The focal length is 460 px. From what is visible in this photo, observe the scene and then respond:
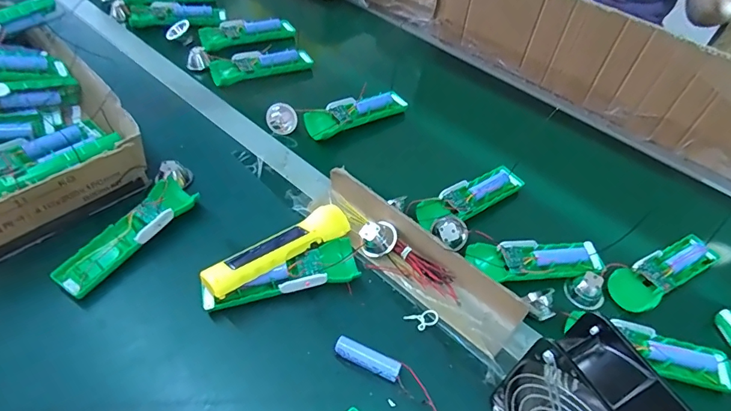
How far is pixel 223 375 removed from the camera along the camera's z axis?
0.442 metres

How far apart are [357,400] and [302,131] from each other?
15.83 inches

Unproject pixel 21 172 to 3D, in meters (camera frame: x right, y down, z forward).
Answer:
(-0.391, -0.037, 0.518)

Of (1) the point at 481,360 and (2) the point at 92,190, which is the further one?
(2) the point at 92,190

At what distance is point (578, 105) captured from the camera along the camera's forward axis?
784mm

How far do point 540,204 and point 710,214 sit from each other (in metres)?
0.277

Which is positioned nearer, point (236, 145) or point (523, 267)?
point (523, 267)

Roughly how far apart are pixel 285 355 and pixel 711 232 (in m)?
0.733

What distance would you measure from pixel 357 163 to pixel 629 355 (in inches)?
29.25

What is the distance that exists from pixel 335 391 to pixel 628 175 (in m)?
0.685

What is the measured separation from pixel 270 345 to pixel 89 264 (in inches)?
8.38

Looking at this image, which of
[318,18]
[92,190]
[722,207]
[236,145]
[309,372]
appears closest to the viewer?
[309,372]

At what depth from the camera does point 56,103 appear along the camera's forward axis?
0.637 m

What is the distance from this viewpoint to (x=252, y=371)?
0.447 meters

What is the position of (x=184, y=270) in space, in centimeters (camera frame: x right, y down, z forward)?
(-20.0, 7.2, 50.5)

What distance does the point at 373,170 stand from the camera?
39.98 inches

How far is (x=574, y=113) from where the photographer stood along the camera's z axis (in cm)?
80.1

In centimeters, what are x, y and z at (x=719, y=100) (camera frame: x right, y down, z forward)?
(50.3, -14.9, 64.7)

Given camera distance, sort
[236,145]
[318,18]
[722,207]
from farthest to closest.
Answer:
[318,18] → [722,207] → [236,145]

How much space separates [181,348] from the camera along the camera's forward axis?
45.4 cm

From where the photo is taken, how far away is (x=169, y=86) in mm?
769

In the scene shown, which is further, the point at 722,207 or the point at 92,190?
the point at 722,207

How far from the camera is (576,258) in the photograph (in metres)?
0.536
